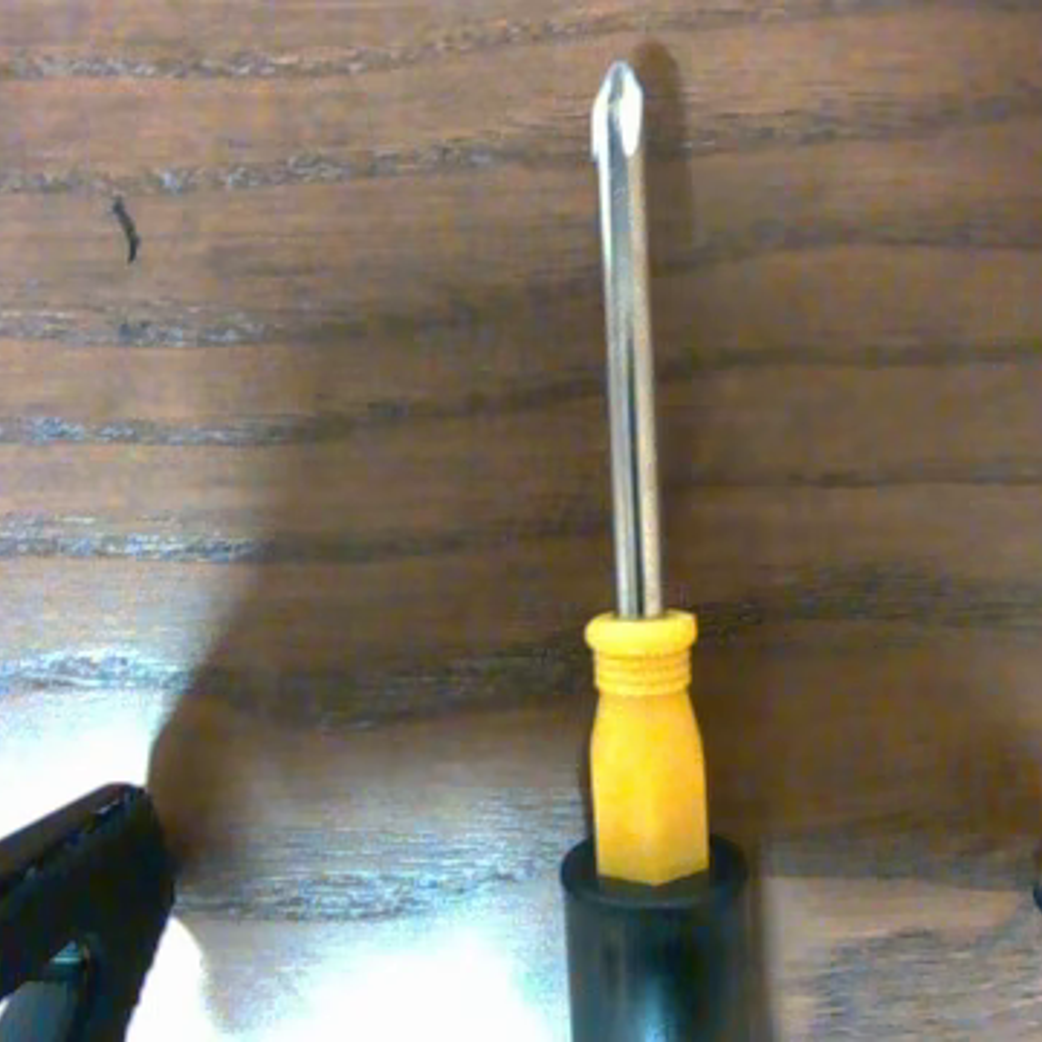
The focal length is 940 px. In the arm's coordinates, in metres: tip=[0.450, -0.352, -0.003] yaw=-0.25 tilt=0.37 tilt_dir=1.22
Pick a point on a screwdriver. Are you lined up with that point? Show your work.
Screwdriver: pixel (652, 878)
Where the gripper would land: (588, 861)
Offset right in the picture ≈ 0.005 m
Offset up in the picture ≈ 0.001 m
Picture right, in the arm's axes = (cos(yaw), sin(yaw)) = (cos(-0.25), sin(-0.25)) = (0.969, -0.247)
Picture up, in the arm's axes = (-sin(yaw), cos(yaw)) = (0.247, 0.969)
Move = offset right × picture right + offset up × picture up = 0.005 × (0.969, -0.247) + 0.001 × (0.247, 0.969) = (0.005, 0.000) m
New position = tip + move = (0.450, -0.352) + (0.005, 0.000) = (0.455, -0.352) m
Length of the move = √(0.005² + 0.000²) = 0.005 m
Lined up (within 0.02 m)? 0.005 < 0.02, so yes
